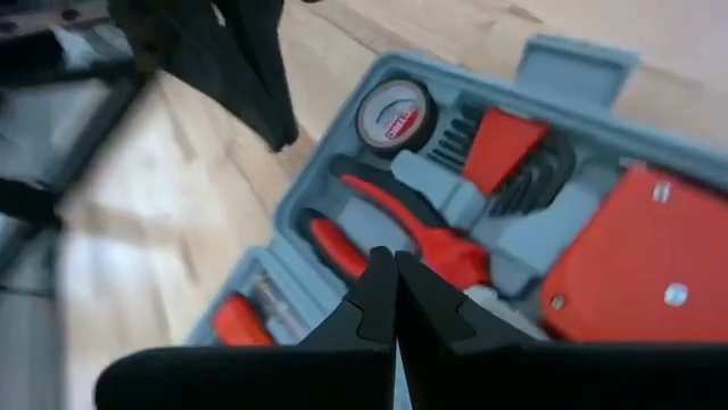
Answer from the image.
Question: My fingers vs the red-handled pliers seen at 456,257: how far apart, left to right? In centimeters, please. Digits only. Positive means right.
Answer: 2.6

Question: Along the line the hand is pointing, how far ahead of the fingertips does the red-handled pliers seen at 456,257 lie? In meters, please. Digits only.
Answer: 0.032

